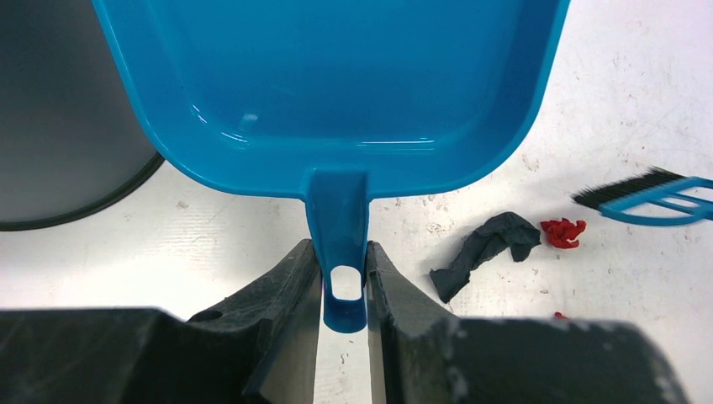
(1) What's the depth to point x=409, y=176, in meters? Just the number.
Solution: 0.115
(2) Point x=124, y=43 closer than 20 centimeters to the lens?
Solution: Yes.
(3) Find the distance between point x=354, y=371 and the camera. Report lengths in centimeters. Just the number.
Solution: 32.5
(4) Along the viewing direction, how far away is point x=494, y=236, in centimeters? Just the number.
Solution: 37.6
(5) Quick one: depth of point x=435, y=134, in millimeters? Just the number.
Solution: 122
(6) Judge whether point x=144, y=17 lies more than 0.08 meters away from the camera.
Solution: Yes.
